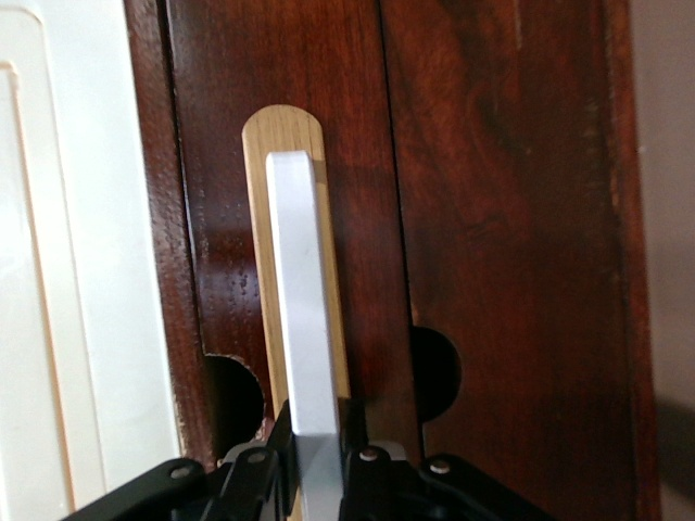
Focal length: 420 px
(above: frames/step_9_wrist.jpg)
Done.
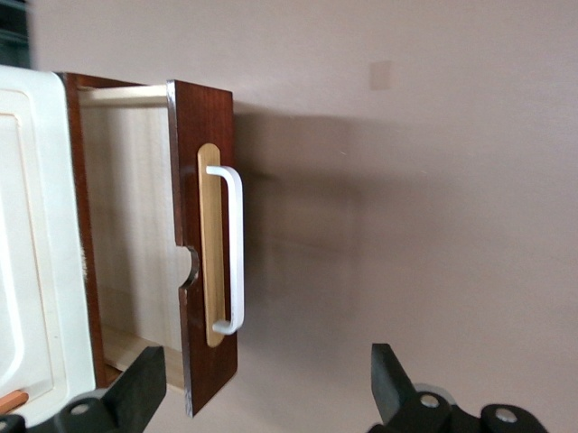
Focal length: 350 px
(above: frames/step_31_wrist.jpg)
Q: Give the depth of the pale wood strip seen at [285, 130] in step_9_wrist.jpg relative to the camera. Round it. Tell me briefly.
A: I'd say 15 cm.
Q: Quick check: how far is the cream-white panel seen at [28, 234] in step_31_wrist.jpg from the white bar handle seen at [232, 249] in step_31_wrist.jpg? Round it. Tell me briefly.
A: Close to 18 cm.
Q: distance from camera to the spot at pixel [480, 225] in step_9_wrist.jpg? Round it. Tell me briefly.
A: It's 17 cm away.
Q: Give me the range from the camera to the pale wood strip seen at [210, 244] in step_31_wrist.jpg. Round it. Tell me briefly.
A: Close to 32 cm.
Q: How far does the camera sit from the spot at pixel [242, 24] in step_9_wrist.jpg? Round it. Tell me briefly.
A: Somewhere near 15 cm.
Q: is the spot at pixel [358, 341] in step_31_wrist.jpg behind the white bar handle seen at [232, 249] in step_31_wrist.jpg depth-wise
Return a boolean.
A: True
